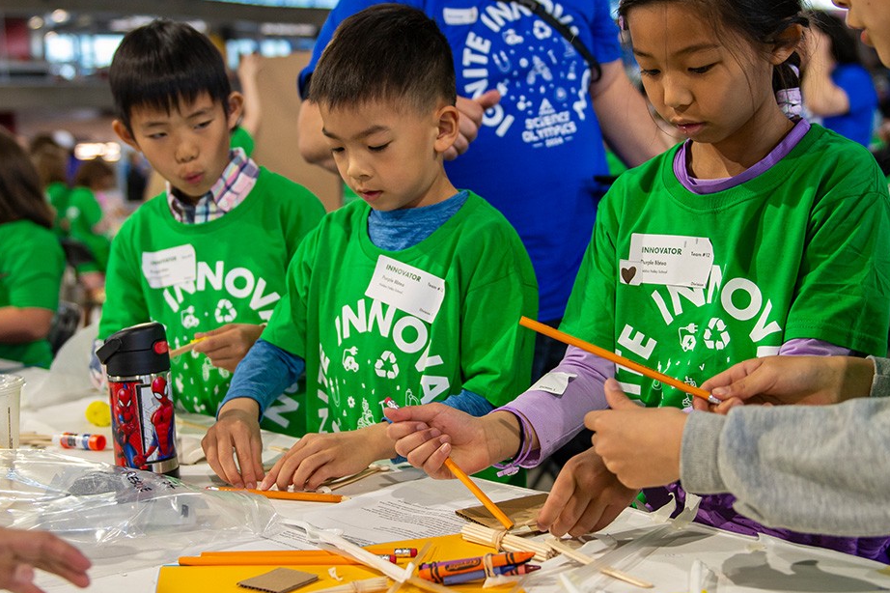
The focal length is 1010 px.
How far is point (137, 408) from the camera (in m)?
1.463
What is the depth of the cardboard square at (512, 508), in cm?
128.0
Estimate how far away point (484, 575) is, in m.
1.082
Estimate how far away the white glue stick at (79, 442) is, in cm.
166.7
